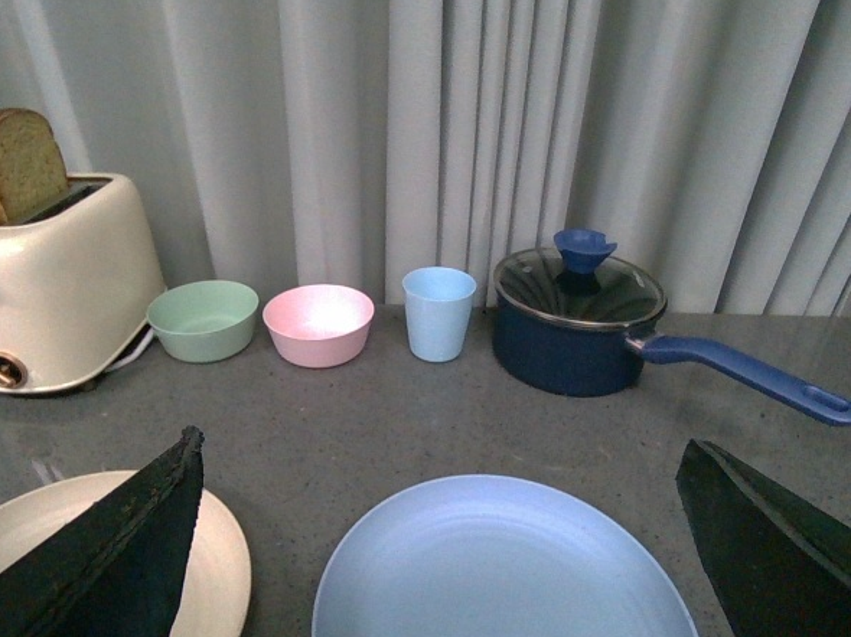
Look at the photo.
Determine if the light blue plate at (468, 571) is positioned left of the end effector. No.
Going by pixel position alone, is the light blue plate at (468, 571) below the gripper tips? Yes.
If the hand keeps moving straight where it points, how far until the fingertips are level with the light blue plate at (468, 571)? 17.5 centimetres.
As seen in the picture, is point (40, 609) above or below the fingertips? Below.
